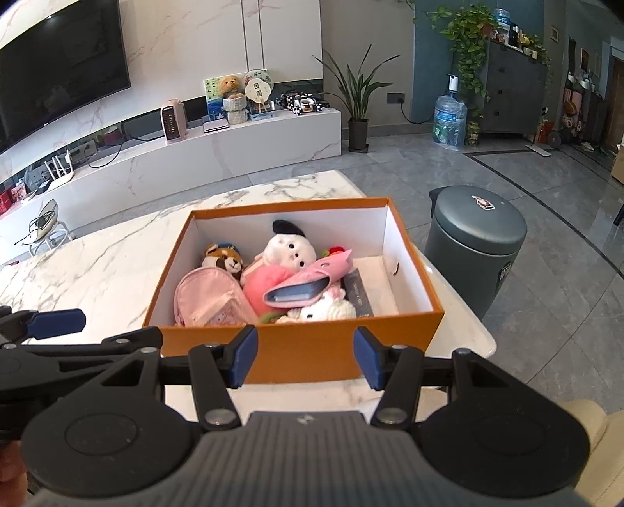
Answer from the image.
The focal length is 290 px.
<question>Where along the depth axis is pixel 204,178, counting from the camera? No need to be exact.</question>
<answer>159 cm</answer>
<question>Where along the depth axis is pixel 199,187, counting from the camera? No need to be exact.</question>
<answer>160 cm</answer>
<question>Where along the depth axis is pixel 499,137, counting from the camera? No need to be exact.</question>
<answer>230 cm</answer>
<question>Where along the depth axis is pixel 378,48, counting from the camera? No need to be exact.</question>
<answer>164 cm</answer>
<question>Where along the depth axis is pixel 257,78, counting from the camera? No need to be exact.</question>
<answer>150 cm</answer>
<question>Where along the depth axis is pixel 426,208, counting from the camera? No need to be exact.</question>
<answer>133 cm</answer>
